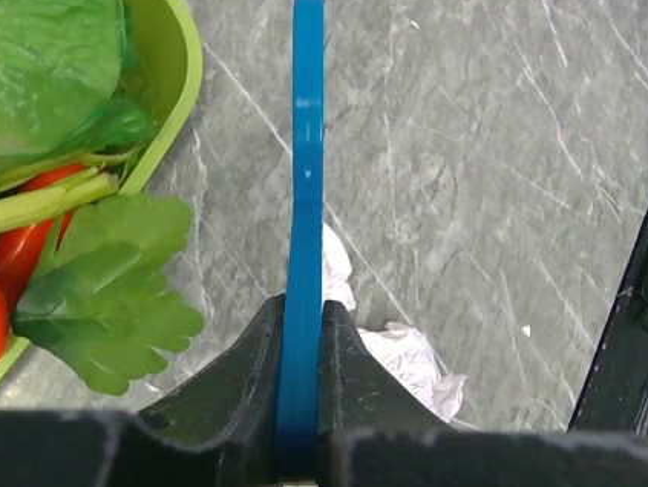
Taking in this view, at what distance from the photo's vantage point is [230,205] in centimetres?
40.8

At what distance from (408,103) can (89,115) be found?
284 millimetres

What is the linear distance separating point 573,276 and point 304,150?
1.391ft

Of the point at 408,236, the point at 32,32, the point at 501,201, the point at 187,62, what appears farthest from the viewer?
the point at 501,201

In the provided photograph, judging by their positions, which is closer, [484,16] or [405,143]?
[405,143]

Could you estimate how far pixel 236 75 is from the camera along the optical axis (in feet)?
1.38

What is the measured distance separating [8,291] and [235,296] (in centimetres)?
13.8

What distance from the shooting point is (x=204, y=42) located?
16.35 inches

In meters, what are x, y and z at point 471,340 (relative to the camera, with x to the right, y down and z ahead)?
(0.114, 0.075, 0.464)

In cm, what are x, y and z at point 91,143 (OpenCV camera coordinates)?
(-10.6, -4.6, 27.4)

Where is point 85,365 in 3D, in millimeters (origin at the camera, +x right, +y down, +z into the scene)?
(-111, 57, 280)

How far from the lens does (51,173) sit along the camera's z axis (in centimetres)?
31.5

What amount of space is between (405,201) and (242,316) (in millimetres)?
152

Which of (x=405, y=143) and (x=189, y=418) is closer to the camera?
(x=189, y=418)

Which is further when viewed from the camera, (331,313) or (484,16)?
(484,16)

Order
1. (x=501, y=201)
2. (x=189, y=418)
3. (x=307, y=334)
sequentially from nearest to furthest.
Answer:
(x=189, y=418) → (x=307, y=334) → (x=501, y=201)

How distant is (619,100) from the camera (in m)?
0.55

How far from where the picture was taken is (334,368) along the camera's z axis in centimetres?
9.7

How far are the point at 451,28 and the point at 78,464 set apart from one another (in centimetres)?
51.1

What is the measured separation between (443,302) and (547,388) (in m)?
0.12

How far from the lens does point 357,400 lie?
8.4cm

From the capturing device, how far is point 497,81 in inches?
19.81

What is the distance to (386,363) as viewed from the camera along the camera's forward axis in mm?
422
